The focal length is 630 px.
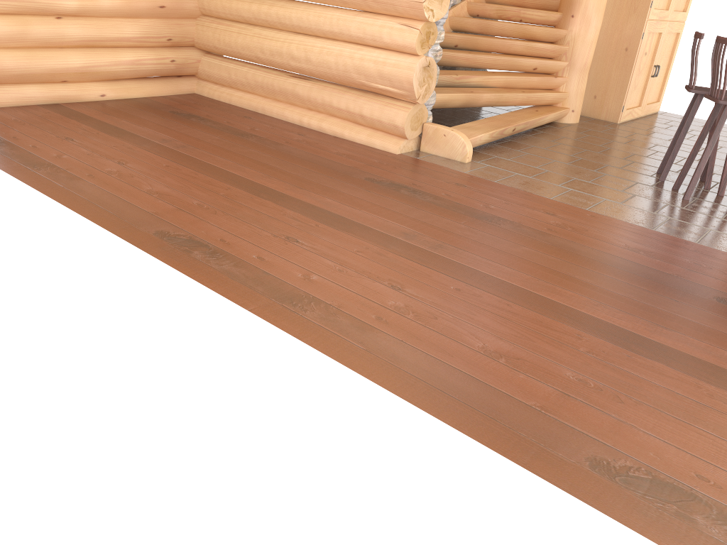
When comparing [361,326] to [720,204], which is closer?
[361,326]

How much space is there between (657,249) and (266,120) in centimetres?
408

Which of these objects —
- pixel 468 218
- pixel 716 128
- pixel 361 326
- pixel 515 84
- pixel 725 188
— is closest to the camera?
pixel 361 326

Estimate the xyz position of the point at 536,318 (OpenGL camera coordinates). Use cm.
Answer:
(88, -23, -320)

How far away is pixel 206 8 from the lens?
23.3ft

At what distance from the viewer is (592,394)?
2.64 metres

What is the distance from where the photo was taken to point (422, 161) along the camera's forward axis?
5746 millimetres

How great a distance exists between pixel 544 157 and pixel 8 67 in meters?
5.21

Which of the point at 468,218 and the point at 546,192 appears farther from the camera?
the point at 546,192

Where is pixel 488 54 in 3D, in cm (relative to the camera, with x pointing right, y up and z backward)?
(153, 267, -769)

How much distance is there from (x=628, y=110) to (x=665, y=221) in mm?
4434

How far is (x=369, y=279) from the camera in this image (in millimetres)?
3410

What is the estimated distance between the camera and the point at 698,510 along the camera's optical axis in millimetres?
2085

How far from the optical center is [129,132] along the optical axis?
18.5 ft

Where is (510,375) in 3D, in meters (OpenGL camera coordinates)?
(0.63, -0.44, -2.71)

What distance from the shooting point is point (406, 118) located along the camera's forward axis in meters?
5.76

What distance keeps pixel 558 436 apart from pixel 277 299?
1.46 metres

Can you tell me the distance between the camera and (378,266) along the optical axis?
3579 mm

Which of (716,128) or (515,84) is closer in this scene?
(716,128)

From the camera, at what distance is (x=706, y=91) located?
5.55 m

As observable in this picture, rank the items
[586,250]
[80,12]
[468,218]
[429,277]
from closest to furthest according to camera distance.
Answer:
[429,277] < [586,250] < [468,218] < [80,12]

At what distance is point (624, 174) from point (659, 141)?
6.84 ft

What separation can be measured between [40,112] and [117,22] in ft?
4.41
